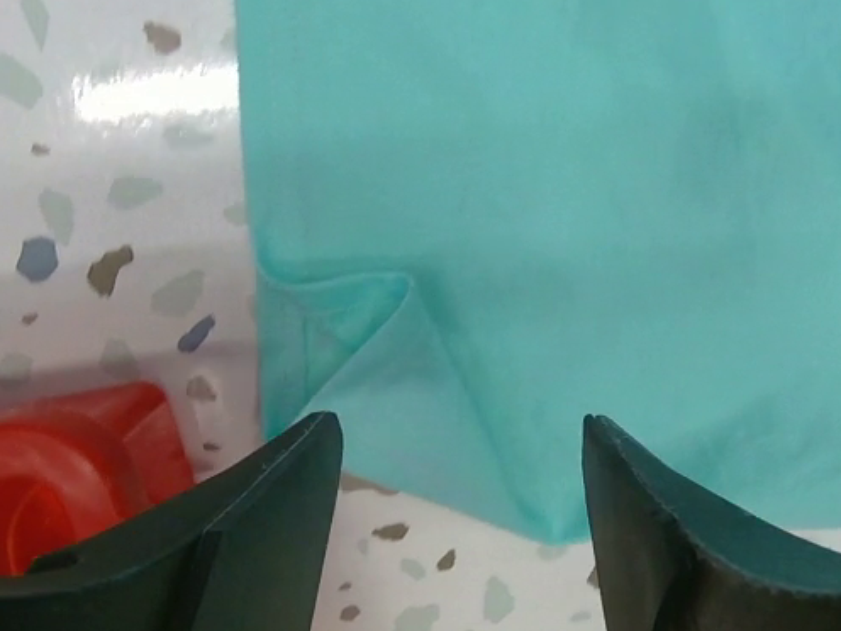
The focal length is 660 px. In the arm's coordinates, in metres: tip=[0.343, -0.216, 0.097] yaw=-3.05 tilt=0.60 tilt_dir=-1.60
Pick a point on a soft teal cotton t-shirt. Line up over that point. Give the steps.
Soft teal cotton t-shirt: pixel (675, 170)
Going straight down, the gripper lands at: (448, 330)
Offset right in the picture: about 0.077 m
Offset up in the picture: about 0.055 m
Picture right, in the arm's axes = (cos(yaw), sin(yaw)) = (cos(-3.05), sin(-3.05)) = (-0.996, -0.091)
Picture up, in the arm's axes = (-sin(yaw), cos(yaw)) = (0.091, -0.996)
Move = offset right * picture right + offset up * picture up = 0.077 * (-0.996, -0.091) + 0.055 * (0.091, -0.996) = (-0.072, -0.062) m
New position = tip + move = (0.343, -0.216) + (-0.072, -0.062) = (0.271, -0.278) m
Distance to move = sqrt((-0.072)^2 + (-0.062)^2) = 0.095 m
Lined up before moving (within 0.02 m)? 0.095 >= 0.02, so no
